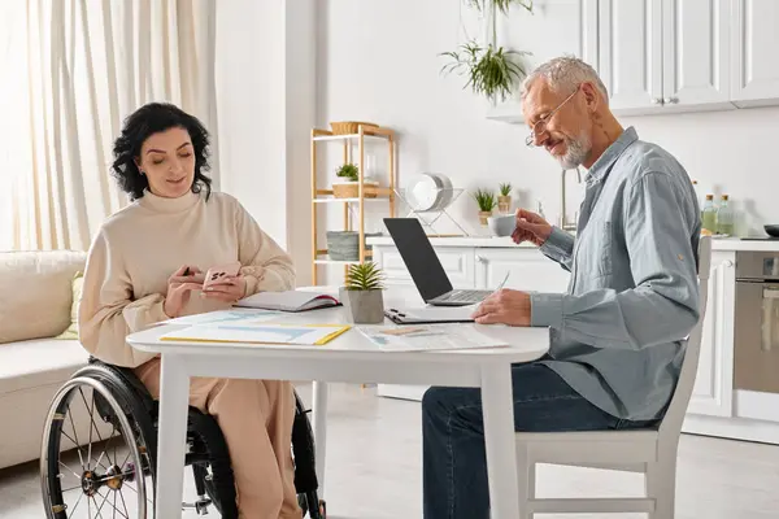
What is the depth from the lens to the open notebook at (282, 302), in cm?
197.3
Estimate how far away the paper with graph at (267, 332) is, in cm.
154.4
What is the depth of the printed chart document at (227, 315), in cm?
180.3
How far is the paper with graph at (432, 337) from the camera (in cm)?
148.6
